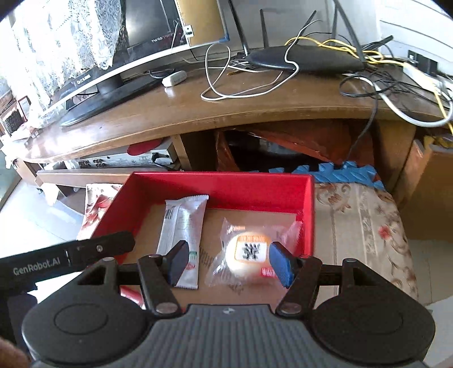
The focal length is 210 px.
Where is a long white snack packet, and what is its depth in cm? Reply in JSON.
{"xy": [184, 214], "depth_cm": 29.6}
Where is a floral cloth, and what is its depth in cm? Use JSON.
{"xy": [357, 221], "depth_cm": 25.6}
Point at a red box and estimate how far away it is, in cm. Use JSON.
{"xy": [288, 193], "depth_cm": 27.3}
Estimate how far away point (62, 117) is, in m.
0.709
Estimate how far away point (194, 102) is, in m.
0.321
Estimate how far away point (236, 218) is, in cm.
31.0
